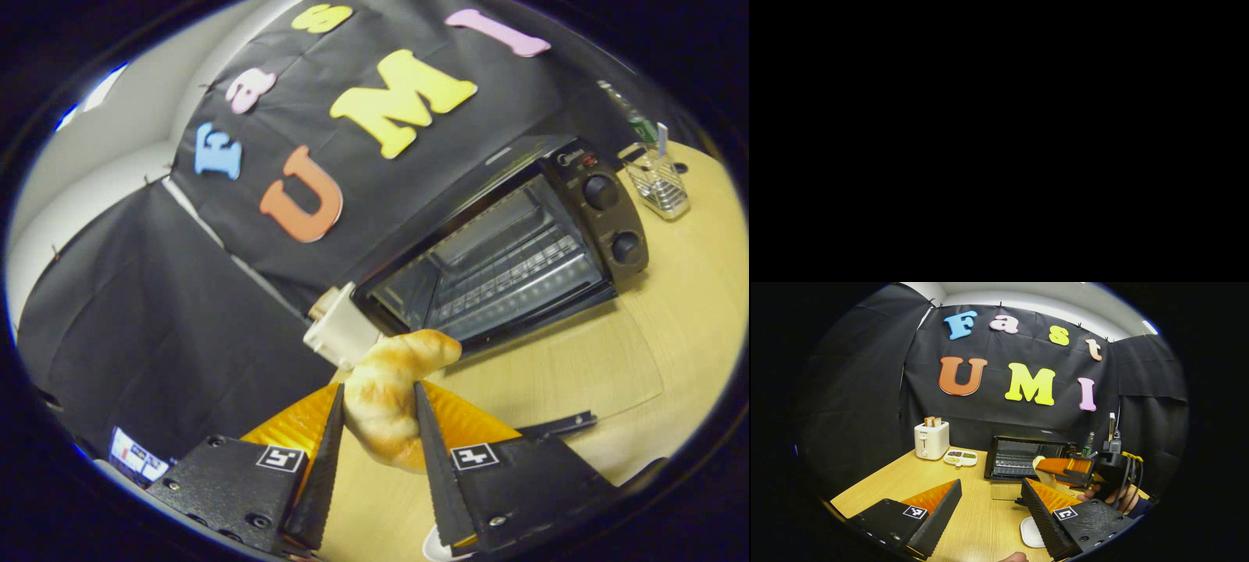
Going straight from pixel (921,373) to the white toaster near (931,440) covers fifty-two centimetres.
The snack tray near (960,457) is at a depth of fifty-six centimetres.
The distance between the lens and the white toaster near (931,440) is forty-eight centimetres.
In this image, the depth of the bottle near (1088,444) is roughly sixty-three centimetres.
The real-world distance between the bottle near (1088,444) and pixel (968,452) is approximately sixty-seven centimetres.
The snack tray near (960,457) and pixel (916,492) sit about thirty centimetres from each other.
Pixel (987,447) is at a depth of eighty-two centimetres.
